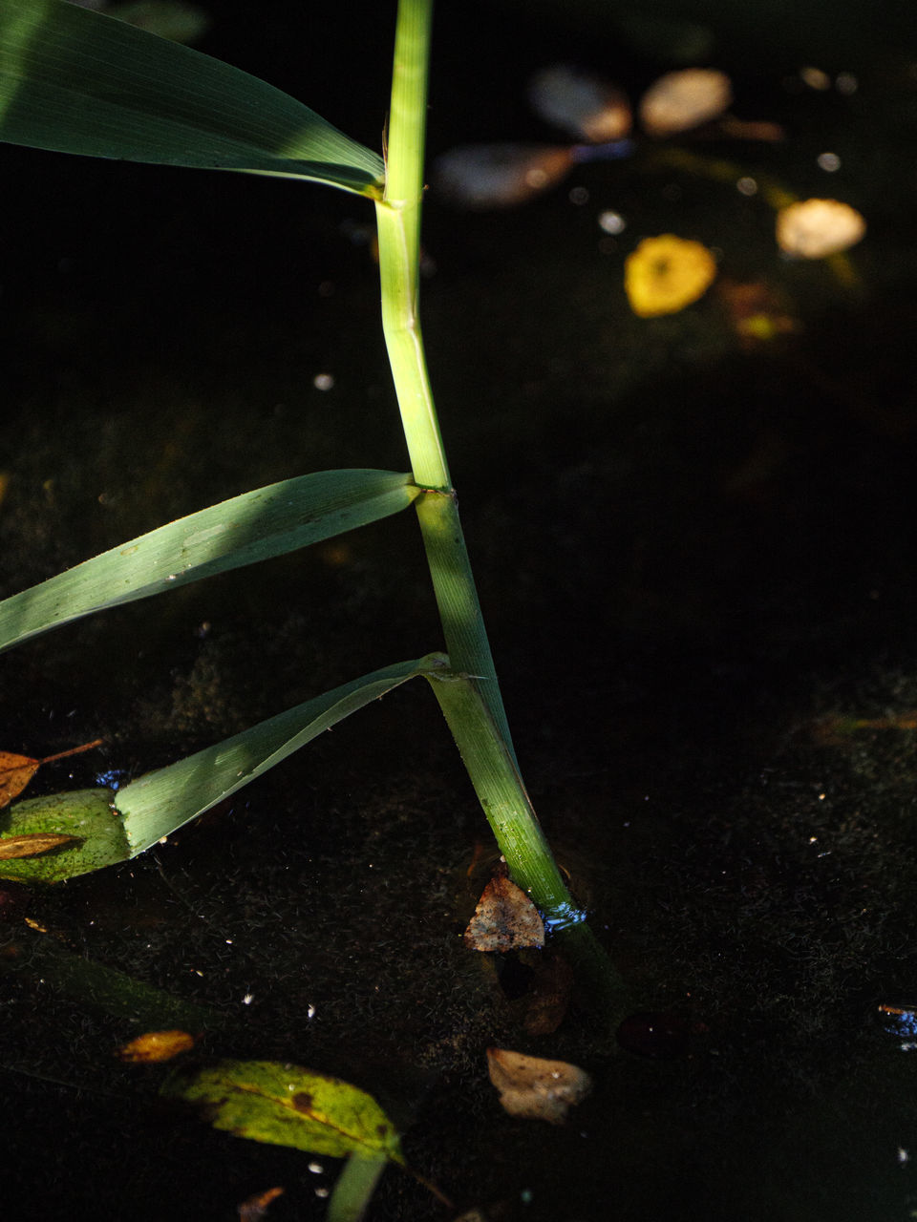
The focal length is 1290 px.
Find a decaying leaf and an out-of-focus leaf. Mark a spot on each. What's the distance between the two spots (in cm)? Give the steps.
Decaying leaf: at (290, 1107), depth ~ 27.6 cm
Out-of-focus leaf: at (245, 756), depth ~ 28.9 cm
Difference in the image plane ~ 7.4 cm
Depth difference = 28.9 - 27.6 = 1.3 cm
Straight-line distance = sqrt(difference in the image plane**2 + depth difference**2) = sqrt(7.4**2 + 1.3**2) = 7.5 cm
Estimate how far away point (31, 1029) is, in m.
0.290
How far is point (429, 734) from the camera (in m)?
0.356
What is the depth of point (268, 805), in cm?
33.8
